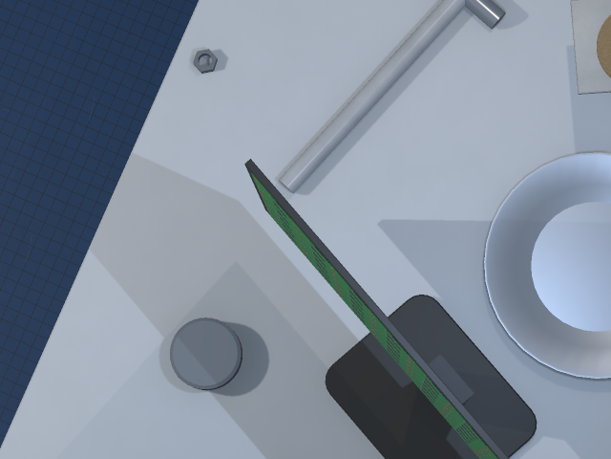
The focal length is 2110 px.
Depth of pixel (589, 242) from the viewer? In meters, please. around 2.53 metres
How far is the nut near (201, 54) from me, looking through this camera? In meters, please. around 2.57 metres
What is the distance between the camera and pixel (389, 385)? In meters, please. around 2.52 metres
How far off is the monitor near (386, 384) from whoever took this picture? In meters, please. around 2.52 metres
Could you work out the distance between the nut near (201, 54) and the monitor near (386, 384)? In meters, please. around 0.46 metres
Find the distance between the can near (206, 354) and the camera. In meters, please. around 2.50 metres
